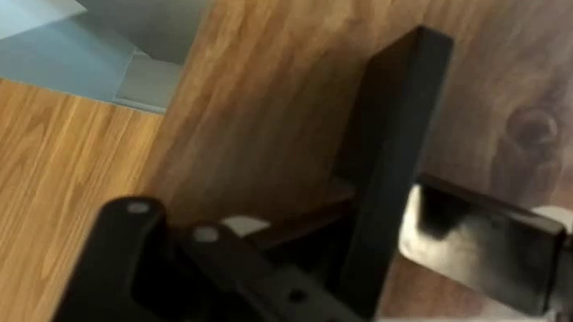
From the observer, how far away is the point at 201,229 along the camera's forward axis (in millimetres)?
119

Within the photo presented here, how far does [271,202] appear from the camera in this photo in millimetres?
152

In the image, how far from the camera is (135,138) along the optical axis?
651mm

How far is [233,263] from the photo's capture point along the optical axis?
0.11m

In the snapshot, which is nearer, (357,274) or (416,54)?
(357,274)

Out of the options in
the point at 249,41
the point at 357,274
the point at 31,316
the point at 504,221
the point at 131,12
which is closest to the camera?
the point at 357,274

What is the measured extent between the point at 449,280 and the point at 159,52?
3.197ft

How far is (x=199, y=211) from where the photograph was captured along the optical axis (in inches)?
5.84

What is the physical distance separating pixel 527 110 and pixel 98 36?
1052 millimetres

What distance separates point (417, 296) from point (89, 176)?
0.61m

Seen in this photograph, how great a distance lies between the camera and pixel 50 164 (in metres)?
0.69

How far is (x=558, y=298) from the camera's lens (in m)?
0.10

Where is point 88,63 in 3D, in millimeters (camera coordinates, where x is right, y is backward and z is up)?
(-371, -1101, 182)

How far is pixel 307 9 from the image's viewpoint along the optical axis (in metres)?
0.15

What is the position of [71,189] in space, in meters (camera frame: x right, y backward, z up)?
(-0.239, -0.663, -0.032)

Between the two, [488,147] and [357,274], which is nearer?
[357,274]

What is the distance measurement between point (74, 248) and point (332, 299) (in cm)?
59.5

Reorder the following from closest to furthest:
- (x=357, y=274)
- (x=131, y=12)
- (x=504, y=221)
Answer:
(x=357, y=274) < (x=504, y=221) < (x=131, y=12)

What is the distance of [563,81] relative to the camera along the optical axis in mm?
170

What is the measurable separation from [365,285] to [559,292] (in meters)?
0.03

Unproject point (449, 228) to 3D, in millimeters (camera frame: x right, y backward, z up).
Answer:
(33, -123, -14)

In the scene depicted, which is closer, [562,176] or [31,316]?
[562,176]

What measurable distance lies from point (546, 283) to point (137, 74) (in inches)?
45.32
